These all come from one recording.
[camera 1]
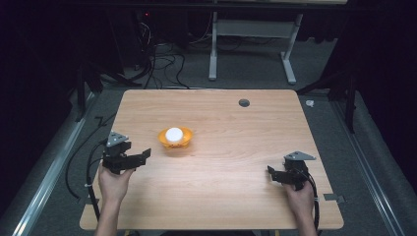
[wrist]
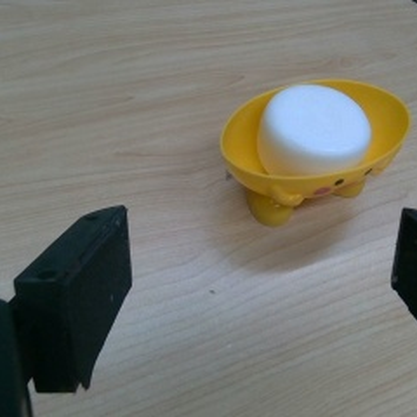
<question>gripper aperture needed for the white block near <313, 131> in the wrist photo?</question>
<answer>Roughly 2.5 inches</answer>
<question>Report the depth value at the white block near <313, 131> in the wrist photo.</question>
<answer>Roughly 8.2 inches</answer>
